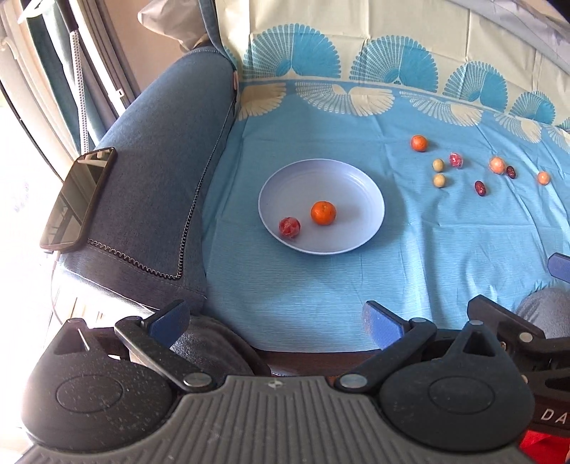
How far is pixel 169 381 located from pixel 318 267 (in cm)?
32.1

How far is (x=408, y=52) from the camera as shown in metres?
0.534

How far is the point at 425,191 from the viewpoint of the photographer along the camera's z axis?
1.411 ft

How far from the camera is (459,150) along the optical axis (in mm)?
483

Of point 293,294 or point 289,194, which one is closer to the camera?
point 293,294

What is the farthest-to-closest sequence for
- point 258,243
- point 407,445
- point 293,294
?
point 258,243
point 293,294
point 407,445

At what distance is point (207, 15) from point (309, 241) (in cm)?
66.0

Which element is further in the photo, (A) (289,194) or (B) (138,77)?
(B) (138,77)

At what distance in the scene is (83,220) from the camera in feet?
0.797

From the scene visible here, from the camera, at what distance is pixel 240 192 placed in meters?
0.451

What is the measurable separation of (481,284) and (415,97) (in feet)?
1.834

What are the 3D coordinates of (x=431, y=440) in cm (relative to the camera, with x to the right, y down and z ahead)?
(3.1, 4.1, 3.5)

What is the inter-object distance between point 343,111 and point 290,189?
306mm

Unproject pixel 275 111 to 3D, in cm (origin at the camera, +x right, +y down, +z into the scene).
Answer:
(-0.5, -31.7, 61.3)

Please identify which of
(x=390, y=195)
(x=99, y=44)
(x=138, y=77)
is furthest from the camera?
(x=138, y=77)

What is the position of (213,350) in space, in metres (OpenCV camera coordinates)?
(-0.073, 0.125, 0.275)

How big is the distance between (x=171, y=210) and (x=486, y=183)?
0.600 metres

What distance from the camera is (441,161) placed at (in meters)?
0.445

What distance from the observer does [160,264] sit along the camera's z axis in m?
0.299

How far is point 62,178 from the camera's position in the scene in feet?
2.666

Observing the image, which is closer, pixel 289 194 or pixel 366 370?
pixel 366 370

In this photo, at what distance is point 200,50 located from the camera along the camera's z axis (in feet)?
1.924

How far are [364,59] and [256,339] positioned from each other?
2.344 feet
